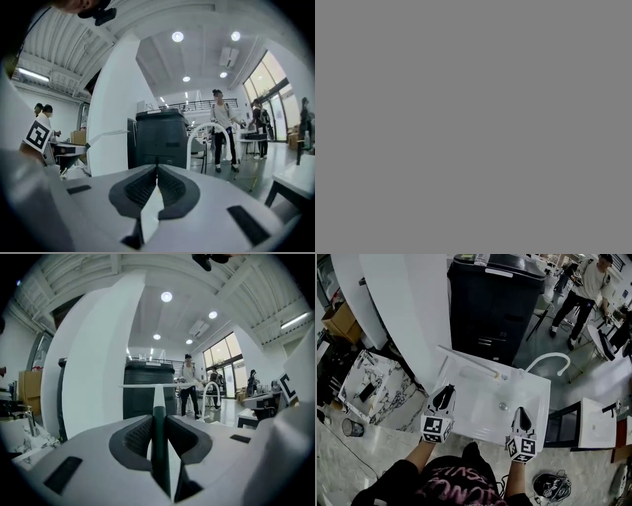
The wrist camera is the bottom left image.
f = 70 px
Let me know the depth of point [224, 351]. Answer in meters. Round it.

4.17 meters

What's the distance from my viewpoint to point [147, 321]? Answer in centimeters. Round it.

403 centimeters

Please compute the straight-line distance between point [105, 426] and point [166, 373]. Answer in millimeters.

681 millimeters

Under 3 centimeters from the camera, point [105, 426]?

nope

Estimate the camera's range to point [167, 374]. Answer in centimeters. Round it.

72 centimeters

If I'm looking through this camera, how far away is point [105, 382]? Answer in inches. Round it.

9 inches

